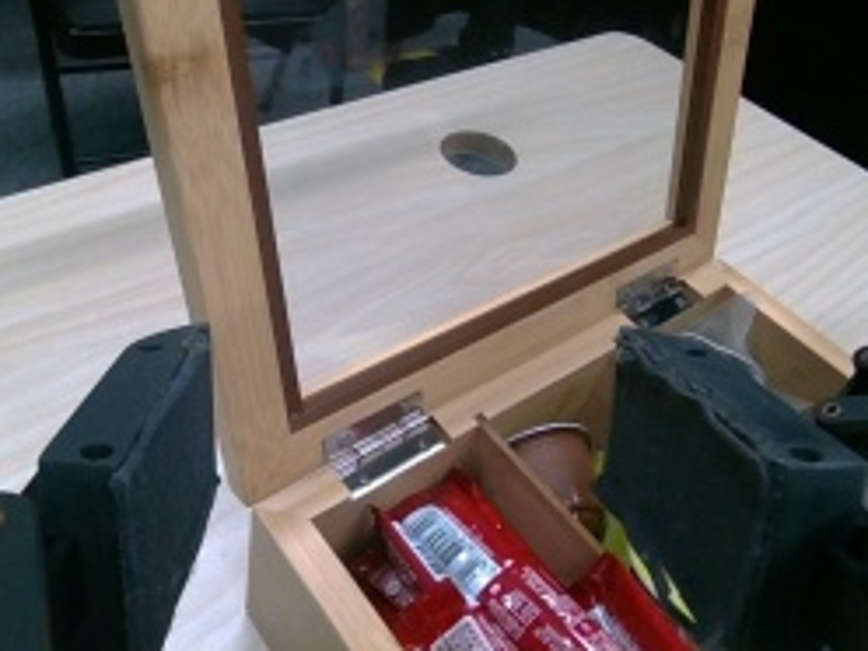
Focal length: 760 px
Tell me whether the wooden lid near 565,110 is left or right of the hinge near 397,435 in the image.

right

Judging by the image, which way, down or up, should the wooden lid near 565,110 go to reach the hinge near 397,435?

down

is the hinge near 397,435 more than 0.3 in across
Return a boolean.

True

